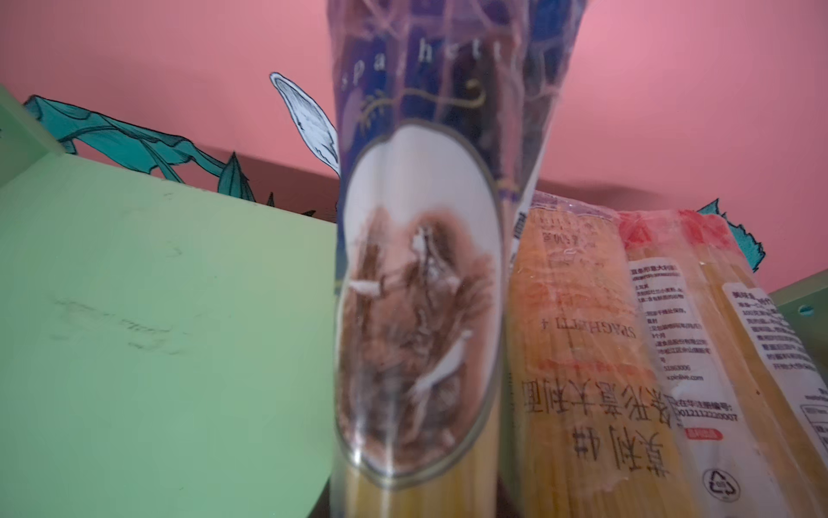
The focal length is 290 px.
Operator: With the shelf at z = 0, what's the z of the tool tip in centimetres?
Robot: 6
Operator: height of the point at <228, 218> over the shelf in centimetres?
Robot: 0
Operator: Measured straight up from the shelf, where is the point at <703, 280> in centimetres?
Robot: 3
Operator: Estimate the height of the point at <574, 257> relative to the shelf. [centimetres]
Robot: 3
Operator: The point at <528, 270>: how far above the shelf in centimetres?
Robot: 3
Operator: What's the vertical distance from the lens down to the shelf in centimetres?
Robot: 17
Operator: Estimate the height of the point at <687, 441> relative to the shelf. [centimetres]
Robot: 3
